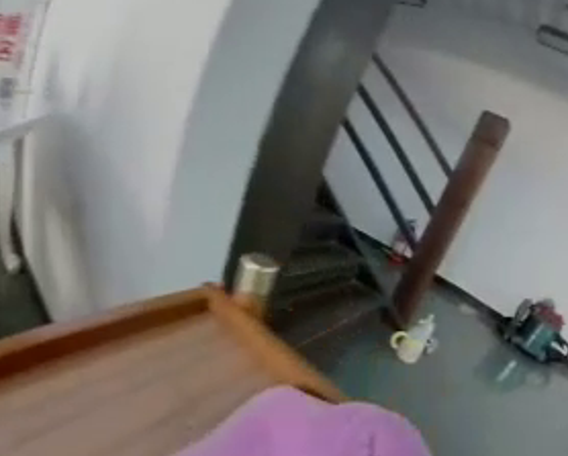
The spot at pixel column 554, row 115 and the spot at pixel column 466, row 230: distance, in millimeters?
about 1270 millimeters
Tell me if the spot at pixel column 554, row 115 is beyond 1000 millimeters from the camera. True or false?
true
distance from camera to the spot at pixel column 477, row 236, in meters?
about 2.416 meters
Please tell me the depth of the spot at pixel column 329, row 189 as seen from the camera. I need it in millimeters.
about 1928 millimeters
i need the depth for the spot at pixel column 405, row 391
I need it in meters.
about 1.144 meters
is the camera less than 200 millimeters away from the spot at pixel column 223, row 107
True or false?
false
